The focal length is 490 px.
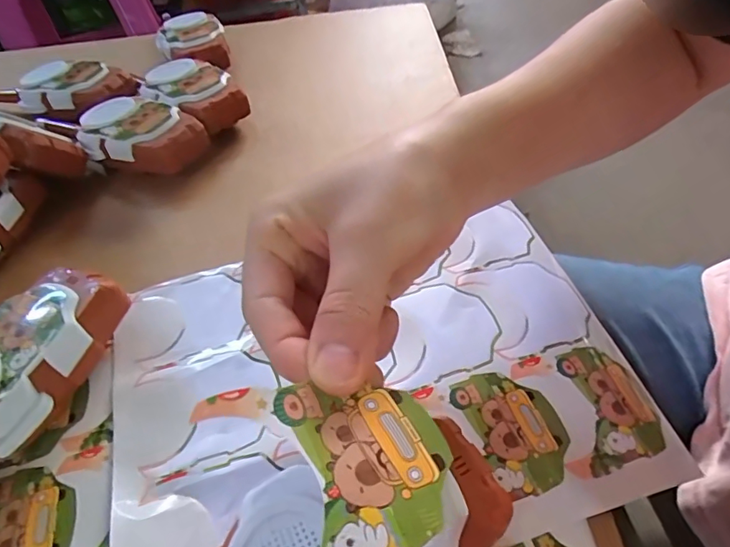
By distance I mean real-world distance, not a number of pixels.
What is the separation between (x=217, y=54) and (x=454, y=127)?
0.35m

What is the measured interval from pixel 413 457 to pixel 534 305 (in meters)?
0.16

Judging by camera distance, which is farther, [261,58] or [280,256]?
[261,58]

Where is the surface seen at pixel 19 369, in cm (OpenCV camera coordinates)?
(-16.2, 4.5, 22.3)

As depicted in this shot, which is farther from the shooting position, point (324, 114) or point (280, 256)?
point (324, 114)

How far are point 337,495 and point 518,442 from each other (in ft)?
0.40

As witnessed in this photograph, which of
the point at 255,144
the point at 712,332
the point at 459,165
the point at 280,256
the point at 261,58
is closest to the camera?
the point at 280,256

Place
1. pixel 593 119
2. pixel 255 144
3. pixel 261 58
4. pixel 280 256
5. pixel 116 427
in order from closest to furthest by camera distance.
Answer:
pixel 280 256 < pixel 116 427 < pixel 593 119 < pixel 255 144 < pixel 261 58

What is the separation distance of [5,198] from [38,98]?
0.526 ft

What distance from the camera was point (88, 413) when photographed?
24.3 cm

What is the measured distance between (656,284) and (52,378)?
1.260 feet

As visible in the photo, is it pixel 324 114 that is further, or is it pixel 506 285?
pixel 324 114

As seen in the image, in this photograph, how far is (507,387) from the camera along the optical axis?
243mm

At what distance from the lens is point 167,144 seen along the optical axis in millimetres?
357

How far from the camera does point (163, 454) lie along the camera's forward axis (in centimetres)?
22.7

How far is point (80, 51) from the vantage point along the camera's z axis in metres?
0.58

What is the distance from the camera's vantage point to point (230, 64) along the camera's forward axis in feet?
1.56

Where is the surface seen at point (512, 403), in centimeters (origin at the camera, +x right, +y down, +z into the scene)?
(7.0, 6.2, 23.7)

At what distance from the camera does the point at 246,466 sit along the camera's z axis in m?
0.22

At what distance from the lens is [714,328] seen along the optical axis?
346 millimetres

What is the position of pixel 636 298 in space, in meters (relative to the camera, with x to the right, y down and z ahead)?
(0.187, 0.017, 0.351)

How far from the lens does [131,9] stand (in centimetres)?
98.7

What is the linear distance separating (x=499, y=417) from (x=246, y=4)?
57.63 inches
